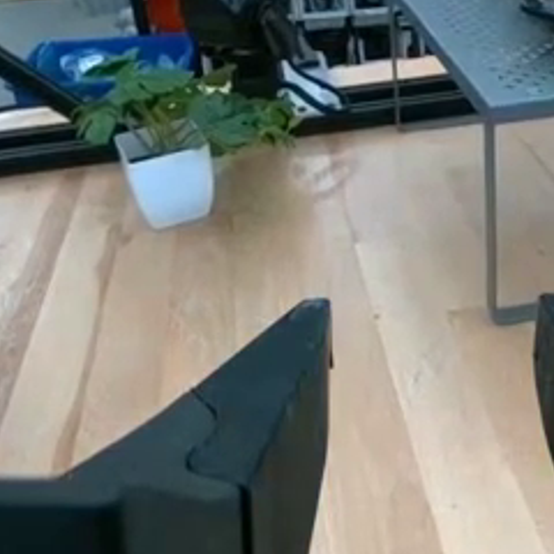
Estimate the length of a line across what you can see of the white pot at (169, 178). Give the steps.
Physical span: about 6.7 cm
Edges: (129, 184), (211, 162)
Span in pixels = sqrt((211 - 129)^2 + (184 - 162)^2) = 85 px
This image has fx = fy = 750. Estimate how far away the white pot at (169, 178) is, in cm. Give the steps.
Depth = focal length * physical span / span in pixels = 750 * 6.7 / 85 = 59.1 cm
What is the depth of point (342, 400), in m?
0.44
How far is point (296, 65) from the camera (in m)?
0.78
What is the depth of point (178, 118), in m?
0.59
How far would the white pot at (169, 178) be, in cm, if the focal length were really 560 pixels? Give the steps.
Depth = focal length * physical span / span in pixels = 560 * 6.7 / 85 = 44.1 cm
